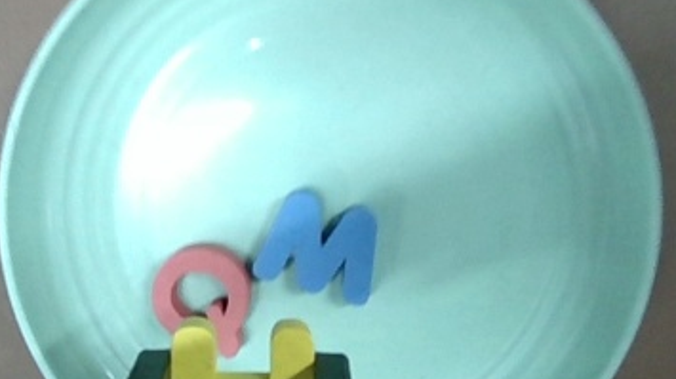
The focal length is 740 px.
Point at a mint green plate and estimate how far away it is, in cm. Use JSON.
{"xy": [355, 42], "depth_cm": 23.6}
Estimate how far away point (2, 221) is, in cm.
22.4
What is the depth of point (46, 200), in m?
0.233
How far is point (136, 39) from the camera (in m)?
0.232
